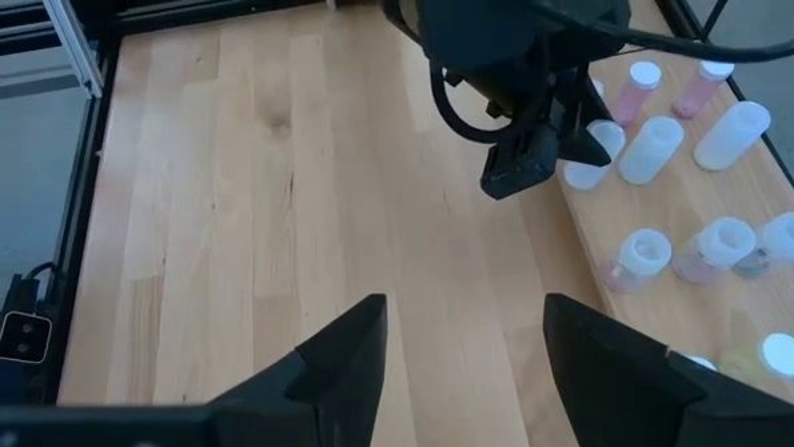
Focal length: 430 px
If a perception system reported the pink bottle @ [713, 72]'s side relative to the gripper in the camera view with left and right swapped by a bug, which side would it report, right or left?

left

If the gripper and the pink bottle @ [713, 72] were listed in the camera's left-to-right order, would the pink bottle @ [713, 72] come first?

no

